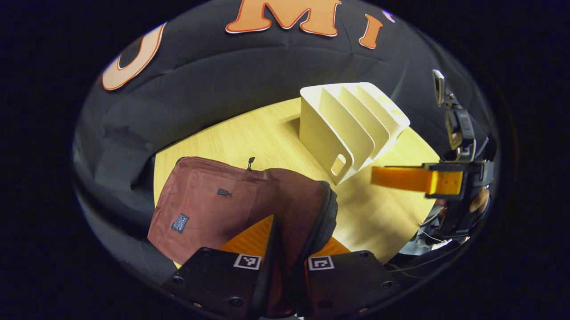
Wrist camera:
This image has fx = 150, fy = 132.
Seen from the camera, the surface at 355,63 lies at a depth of 0.445 meters.
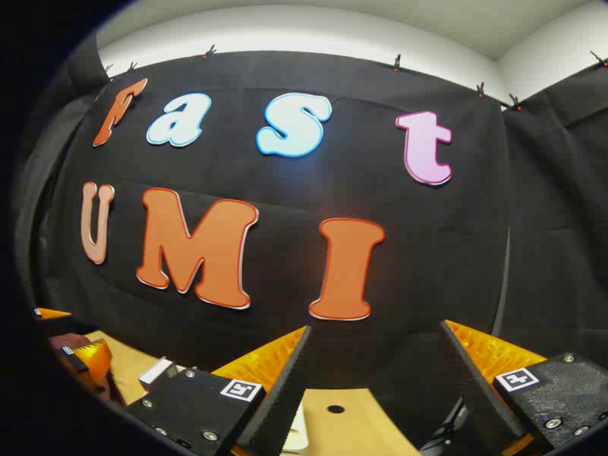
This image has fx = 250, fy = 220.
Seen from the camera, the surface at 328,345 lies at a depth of 0.623 meters.
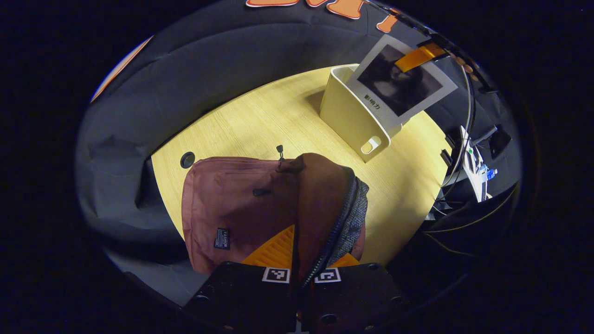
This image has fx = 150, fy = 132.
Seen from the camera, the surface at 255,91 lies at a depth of 0.442 meters.
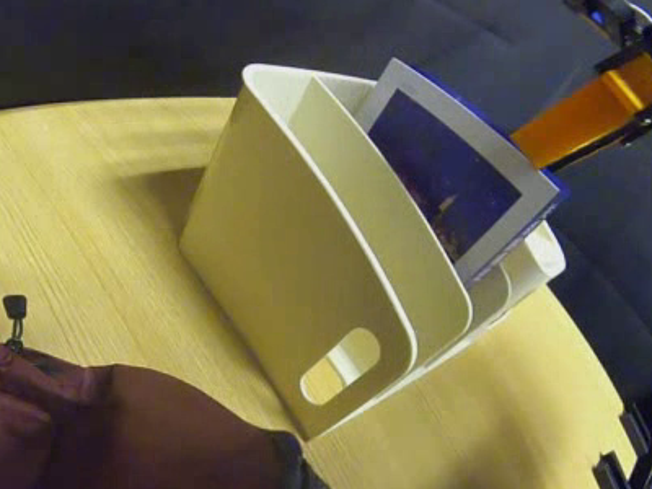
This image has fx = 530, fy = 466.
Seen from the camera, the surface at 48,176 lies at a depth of 0.433 meters.
